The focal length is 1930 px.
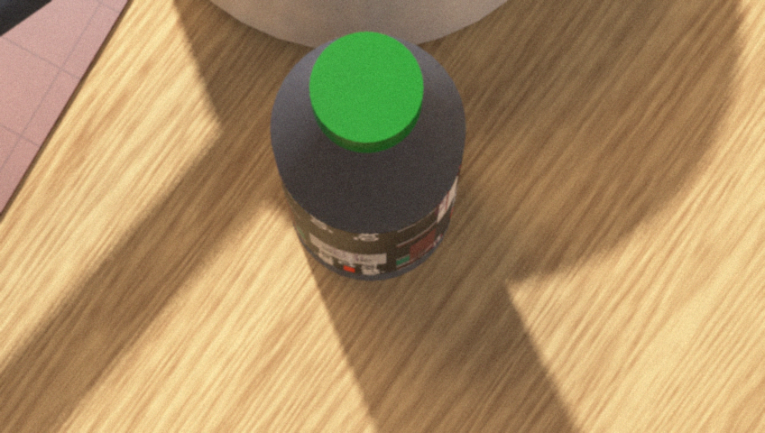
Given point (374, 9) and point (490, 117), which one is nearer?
point (374, 9)

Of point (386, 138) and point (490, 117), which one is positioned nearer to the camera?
point (386, 138)

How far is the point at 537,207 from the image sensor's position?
66.2 cm

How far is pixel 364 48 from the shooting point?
50.9cm

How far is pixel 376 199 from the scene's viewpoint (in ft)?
1.772

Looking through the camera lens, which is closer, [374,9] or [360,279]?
[374,9]

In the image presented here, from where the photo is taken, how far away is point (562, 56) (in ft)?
2.203

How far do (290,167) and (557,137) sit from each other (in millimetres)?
148

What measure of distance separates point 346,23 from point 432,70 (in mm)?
92

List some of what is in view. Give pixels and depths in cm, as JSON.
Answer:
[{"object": "bottle", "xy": [369, 153], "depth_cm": 52.3}]

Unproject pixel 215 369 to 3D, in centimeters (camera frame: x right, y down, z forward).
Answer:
(-5.7, 5.2, 65.2)

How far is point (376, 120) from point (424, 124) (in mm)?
27

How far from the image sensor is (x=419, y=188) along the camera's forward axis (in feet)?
1.781

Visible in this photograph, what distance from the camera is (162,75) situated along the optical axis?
671 mm

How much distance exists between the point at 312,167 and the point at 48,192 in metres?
0.158

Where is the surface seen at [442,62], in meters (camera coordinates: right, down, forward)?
(0.021, -0.054, 0.671)

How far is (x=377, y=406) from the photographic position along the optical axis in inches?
25.58

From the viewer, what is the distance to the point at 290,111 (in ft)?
1.778
